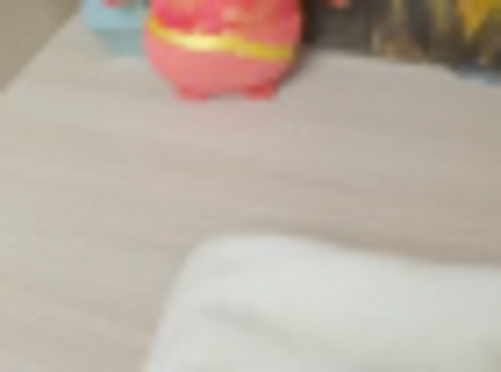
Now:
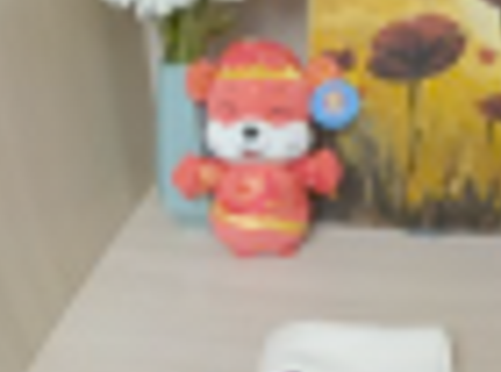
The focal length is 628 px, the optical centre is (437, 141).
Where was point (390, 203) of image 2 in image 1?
[430, 24]
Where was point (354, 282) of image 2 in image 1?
[363, 149]
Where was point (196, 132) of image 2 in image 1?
out of view
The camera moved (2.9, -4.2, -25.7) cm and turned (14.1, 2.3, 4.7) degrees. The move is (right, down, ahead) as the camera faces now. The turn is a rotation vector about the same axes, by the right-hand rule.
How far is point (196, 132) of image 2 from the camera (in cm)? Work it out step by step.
Match in image 1: out of view, so can't triangulate
Depth ≈ 62.4 cm
